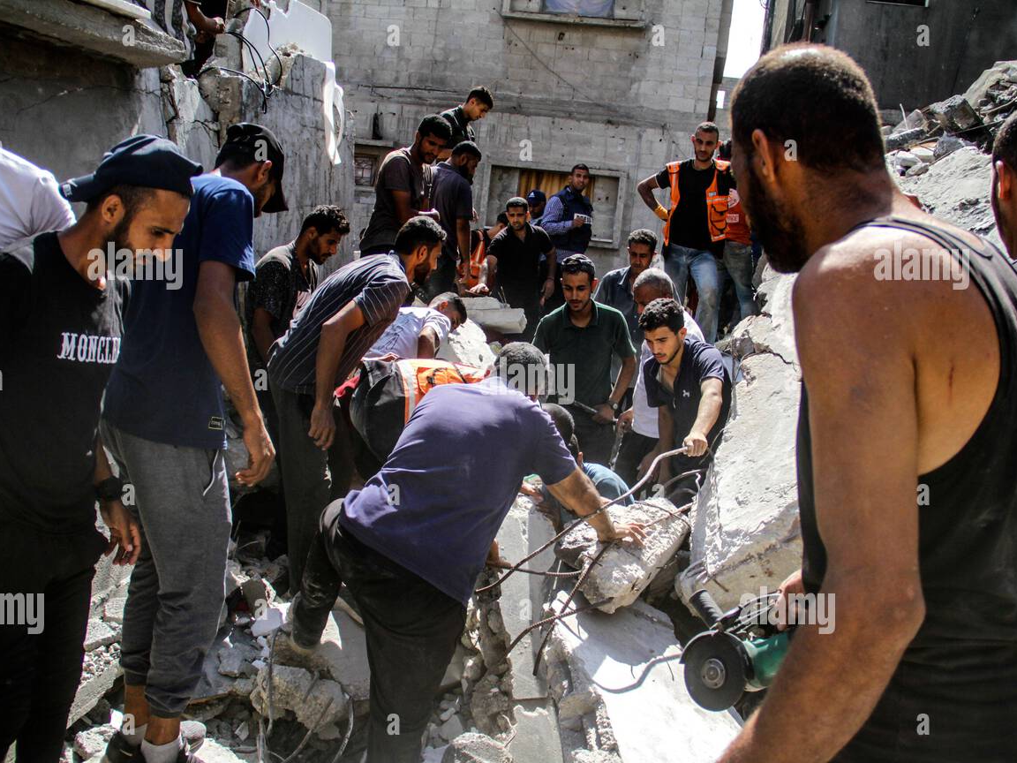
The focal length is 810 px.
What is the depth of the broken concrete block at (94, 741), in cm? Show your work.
Edge pixels: (73, 740), (116, 730)
Actual span ≈ 16.5 cm
Span in the image = √((116 − 73)² + (740 − 730)²) = 44 px
Depth = focal length × actual span ÷ span in the image = 810 × 16.5 ÷ 44 = 303.8 cm
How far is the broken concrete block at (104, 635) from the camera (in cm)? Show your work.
Edge pixels: (86, 635), (119, 635)
Actual span ≈ 13.5 cm
Span in the image = 119 − 86 = 33 px
Depth = focal length × actual span ÷ span in the image = 810 × 13.5 ÷ 33 = 331.4 cm
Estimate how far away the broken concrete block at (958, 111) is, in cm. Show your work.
Edge pixels: (938, 122), (973, 108)
Actual span ≈ 28.6 cm
Span in the image = √((973 − 938)² + (122 − 108)²) = 38 px
Depth = focal length × actual span ÷ span in the image = 810 × 28.6 ÷ 38 = 609.6 cm
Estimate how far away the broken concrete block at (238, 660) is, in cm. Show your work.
Edge pixels: (241, 643), (230, 677)
Actual span ≈ 16.2 cm
Span in the image = √((241 − 230)² + (677 − 643)²) = 36 px
Depth = focal length × actual span ÷ span in the image = 810 × 16.2 ÷ 36 = 364.5 cm
